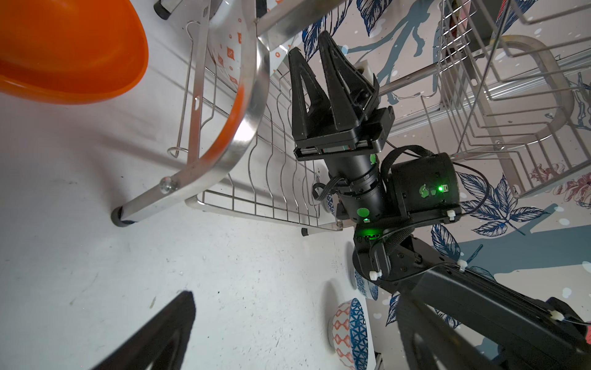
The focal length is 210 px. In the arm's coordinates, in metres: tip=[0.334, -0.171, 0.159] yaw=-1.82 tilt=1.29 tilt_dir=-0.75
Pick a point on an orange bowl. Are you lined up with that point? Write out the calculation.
Orange bowl: at (64, 48)
Going straight down, the gripper lands at: (128, 307)
Error right in the picture ≈ -0.105 m
Error up in the picture ≈ 0.145 m
Picture right, in the arm's axes = (cos(yaw), sin(yaw)) = (cos(-1.82), sin(-1.82)) = (-0.247, -0.969)
Picture up, in the arm's axes = (-sin(yaw), cos(yaw)) = (0.969, -0.247)
Move = error right * picture right + error up * picture up = -0.105 * (-0.247, -0.969) + 0.145 * (0.969, -0.247) = (0.166, 0.066) m
Target = tip + move = (0.334, -0.171) + (0.166, 0.066) = (0.500, -0.105) m
Length of the move = sqrt(0.166^2 + 0.066^2) = 0.179 m
Lined up (within 0.02 m)? 0.179 >= 0.02, so no
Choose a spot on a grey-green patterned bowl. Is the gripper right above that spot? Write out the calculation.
Grey-green patterned bowl: at (230, 54)
Going straight down, the gripper lands at: (128, 307)
Error right in the picture ≈ -0.026 m, ignoring height (the point only appears right of the landing spot because of the viewpoint)
Error up in the picture ≈ 0.192 m
Picture right, in the arm's axes = (cos(yaw), sin(yaw)) = (cos(-1.82), sin(-1.82)) = (-0.247, -0.969)
Picture up, in the arm's axes = (-sin(yaw), cos(yaw)) = (0.969, -0.247)
Move = error right * picture right + error up * picture up = -0.026 * (-0.247, -0.969) + 0.192 * (0.969, -0.247) = (0.192, -0.022) m
Target = tip + move = (0.334, -0.171) + (0.192, -0.022) = (0.526, -0.193) m
Length of the move = sqrt(0.192^2 + (-0.022)^2) = 0.193 m
Lined up (within 0.02 m)? 0.193 >= 0.02, so no
